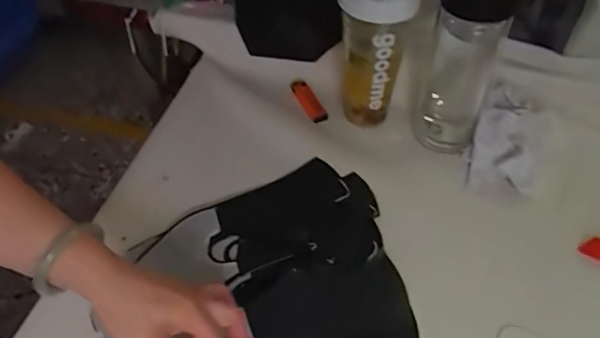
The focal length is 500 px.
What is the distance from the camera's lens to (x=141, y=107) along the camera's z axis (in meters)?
1.725

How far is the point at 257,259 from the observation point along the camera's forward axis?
20.36 inches

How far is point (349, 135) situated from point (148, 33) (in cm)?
37.1

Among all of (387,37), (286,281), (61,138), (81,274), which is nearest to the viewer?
(81,274)

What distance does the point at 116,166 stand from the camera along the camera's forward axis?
1.627 m

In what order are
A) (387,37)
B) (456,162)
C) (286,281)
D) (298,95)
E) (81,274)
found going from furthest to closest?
(298,95) → (456,162) → (387,37) → (286,281) → (81,274)

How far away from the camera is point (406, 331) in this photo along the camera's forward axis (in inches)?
18.14

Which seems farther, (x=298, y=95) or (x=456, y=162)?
(x=298, y=95)

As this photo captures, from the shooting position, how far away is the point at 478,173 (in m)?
0.595

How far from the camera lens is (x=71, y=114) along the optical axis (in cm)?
167.5

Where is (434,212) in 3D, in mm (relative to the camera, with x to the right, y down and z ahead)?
(152, 49, 564)

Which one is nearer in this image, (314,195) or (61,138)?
(314,195)

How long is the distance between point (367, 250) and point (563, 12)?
373 millimetres

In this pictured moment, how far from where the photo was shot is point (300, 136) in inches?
26.08

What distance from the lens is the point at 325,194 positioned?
58.4cm

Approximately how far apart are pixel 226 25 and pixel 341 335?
1.597 feet

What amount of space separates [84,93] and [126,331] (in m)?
1.500

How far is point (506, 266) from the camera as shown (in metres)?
0.519

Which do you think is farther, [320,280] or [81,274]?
[320,280]

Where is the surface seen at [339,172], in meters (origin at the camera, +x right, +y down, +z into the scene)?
(0.048, 0.004, 0.603)

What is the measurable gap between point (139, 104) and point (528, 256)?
1.477m

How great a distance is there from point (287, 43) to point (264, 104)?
0.304ft

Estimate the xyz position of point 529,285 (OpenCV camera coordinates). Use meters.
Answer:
(0.233, 0.119, 0.507)
